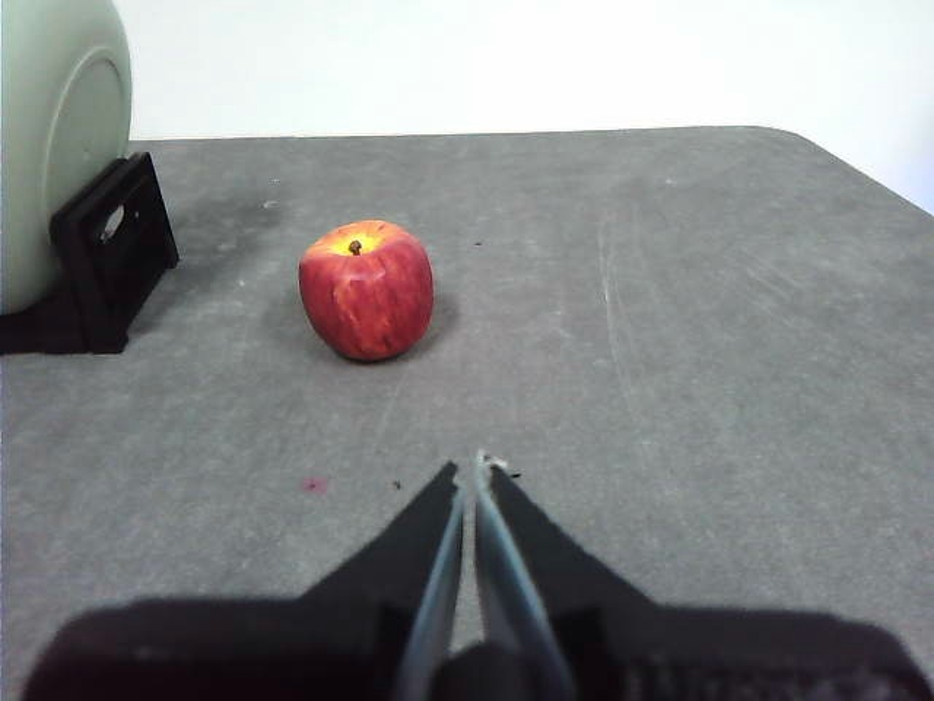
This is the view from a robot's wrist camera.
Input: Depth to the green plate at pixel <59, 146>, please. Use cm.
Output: 32.6 centimetres
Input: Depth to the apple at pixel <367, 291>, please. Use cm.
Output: 33.4 centimetres
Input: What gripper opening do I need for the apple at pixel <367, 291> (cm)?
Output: 7.1 centimetres
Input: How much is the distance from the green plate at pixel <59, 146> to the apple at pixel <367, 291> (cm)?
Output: 16.7 centimetres
